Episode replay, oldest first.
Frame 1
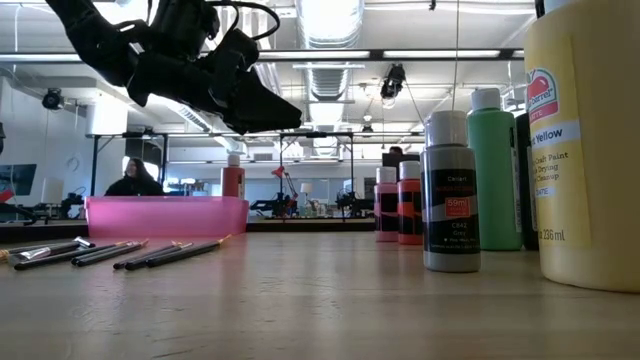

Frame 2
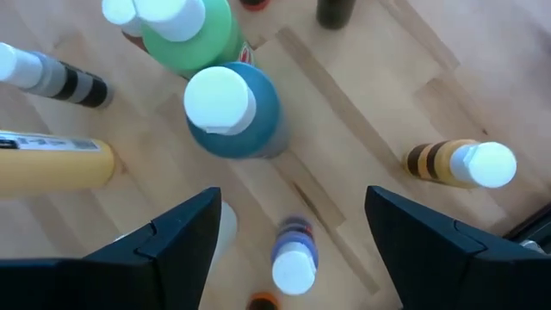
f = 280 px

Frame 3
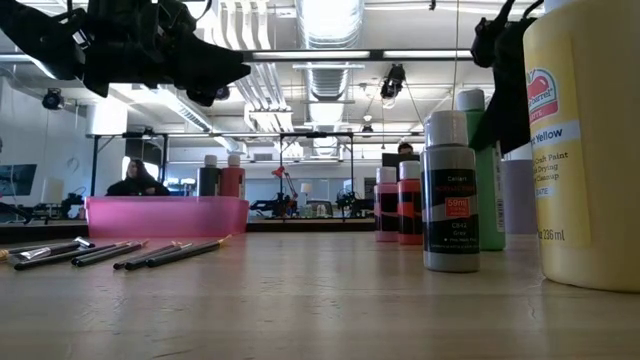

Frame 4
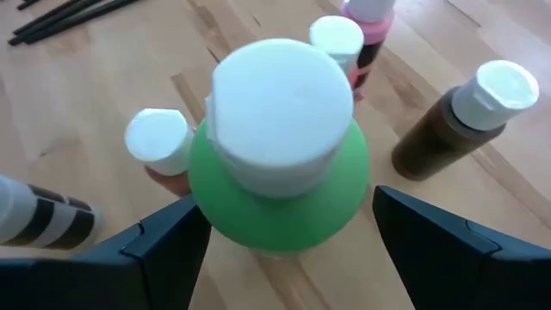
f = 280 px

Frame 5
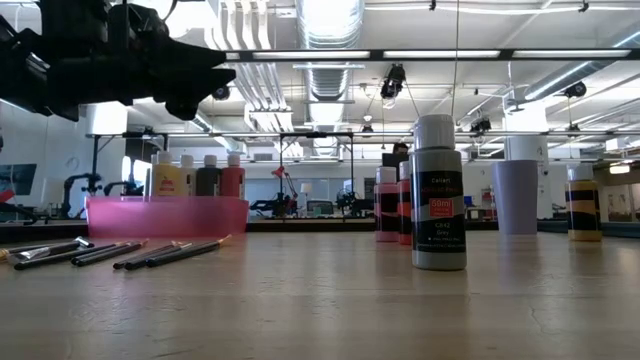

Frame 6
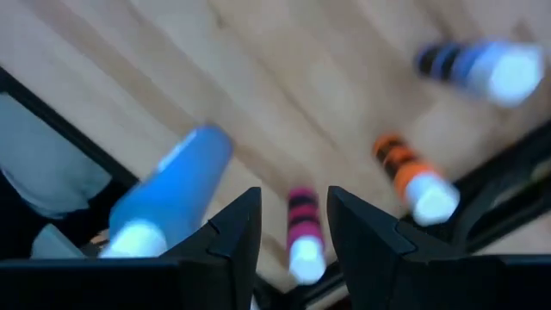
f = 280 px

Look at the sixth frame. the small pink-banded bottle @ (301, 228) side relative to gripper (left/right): Right.
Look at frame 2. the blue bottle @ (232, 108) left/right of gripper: Left.
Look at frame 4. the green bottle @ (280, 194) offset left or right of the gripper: Left by 0.9 centimetres.
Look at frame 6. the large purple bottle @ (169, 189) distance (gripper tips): 9.8 centimetres.
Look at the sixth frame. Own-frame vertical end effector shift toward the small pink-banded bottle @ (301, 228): Down.
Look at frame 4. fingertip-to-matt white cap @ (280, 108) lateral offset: Left by 0.9 centimetres.
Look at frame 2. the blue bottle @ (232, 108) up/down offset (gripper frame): Up by 3.2 centimetres.
